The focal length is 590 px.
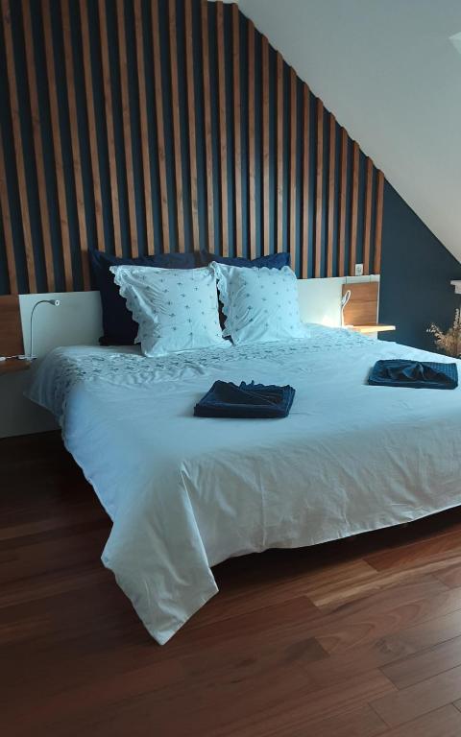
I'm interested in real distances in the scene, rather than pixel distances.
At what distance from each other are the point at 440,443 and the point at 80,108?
274 centimetres

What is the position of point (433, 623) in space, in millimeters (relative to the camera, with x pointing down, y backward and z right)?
(794, -1835, 632)

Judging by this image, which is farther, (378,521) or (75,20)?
(75,20)

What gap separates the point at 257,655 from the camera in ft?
5.63

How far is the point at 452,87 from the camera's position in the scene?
3232mm

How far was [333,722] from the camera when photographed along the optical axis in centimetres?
148

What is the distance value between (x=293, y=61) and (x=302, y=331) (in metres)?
1.84

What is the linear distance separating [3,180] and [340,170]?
7.63 feet

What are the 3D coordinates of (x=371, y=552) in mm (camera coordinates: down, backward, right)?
(706, -2264, 540)

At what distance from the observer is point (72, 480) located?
2998 millimetres

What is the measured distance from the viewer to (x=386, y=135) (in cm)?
398

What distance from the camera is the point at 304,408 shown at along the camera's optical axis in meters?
2.29

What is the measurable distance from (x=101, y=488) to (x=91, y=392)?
0.57 meters

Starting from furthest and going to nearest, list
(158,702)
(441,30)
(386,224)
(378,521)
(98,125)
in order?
(386,224)
(98,125)
(441,30)
(378,521)
(158,702)

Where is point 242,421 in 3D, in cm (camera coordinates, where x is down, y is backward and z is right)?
(19, -214, 4)

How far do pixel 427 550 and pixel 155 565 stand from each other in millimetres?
1108

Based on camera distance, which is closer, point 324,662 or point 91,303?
point 324,662

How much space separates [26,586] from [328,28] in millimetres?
3364

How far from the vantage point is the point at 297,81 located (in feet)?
13.3

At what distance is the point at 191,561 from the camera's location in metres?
1.81

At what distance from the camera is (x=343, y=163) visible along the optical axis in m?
4.27

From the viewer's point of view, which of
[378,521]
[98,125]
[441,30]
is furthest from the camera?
[98,125]

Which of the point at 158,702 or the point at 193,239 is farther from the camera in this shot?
the point at 193,239
